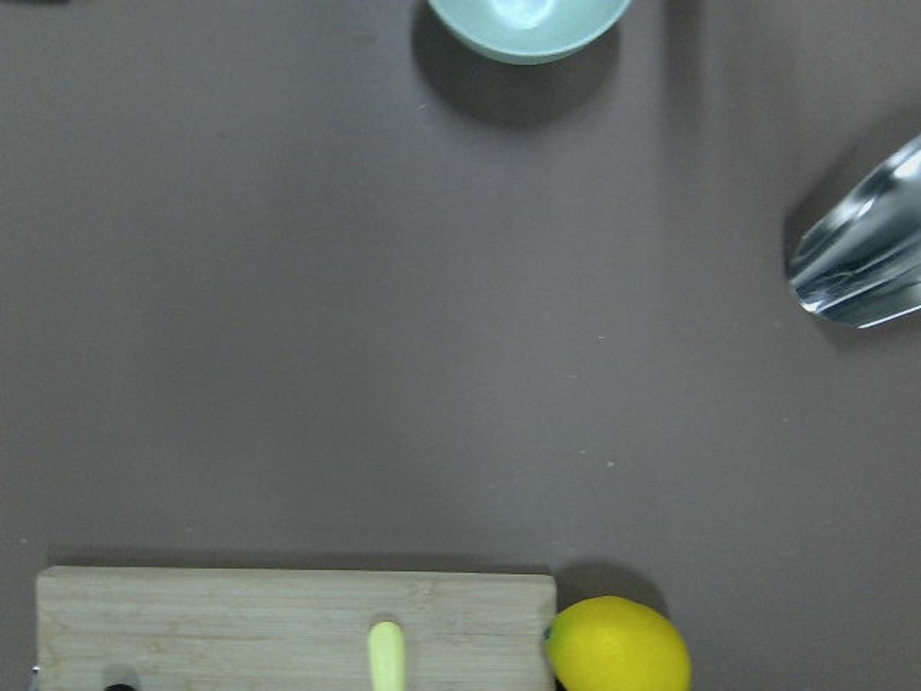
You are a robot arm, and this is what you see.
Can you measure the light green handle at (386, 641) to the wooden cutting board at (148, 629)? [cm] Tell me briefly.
Estimated: 15.1 cm.
